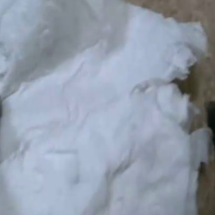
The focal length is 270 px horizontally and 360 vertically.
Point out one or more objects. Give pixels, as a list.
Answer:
- crumpled white tissue (64, 140)

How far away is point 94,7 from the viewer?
5.48 inches

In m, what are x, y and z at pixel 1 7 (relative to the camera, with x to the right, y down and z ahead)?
(-0.053, -0.038, 0.130)

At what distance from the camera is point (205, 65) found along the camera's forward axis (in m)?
0.15

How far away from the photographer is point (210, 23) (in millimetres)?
154

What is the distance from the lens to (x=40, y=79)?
0.413 ft

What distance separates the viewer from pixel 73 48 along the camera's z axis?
13.3 cm

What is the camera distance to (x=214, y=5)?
0.16m

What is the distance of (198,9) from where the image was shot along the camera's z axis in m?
0.16

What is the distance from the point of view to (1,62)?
127mm
